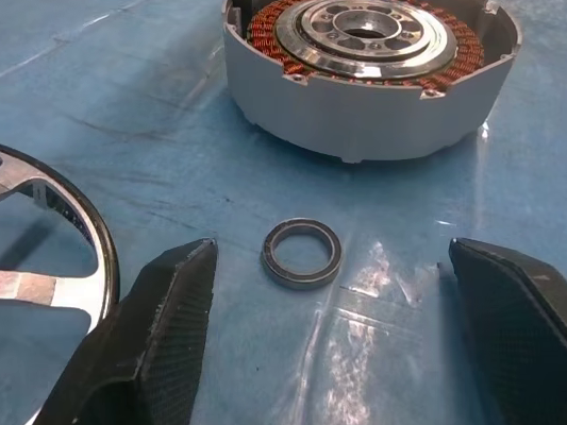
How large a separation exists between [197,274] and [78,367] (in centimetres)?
3.1

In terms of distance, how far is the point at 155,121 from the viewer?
0.145 meters

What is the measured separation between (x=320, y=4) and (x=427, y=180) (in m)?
0.075

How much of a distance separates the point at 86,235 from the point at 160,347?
0.135ft

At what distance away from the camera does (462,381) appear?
0.285 feet

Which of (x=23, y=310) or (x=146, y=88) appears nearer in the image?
(x=23, y=310)

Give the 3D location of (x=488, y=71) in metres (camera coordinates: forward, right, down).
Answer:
(0.115, 0.057, -0.039)

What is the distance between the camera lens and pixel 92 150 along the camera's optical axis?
5.23 inches

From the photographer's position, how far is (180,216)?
0.114m

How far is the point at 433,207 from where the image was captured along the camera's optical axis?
120 mm

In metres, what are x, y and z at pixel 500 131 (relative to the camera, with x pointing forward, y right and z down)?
(0.146, 0.077, -0.029)

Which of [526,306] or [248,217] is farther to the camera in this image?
[248,217]

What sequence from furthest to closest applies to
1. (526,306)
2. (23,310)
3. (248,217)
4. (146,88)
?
(146,88) > (248,217) > (23,310) > (526,306)

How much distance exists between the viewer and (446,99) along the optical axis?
11.0 cm

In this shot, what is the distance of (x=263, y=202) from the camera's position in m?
0.119

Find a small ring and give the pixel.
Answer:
(301, 252)

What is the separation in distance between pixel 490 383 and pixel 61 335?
0.090 metres

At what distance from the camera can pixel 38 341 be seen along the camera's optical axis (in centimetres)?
8.8
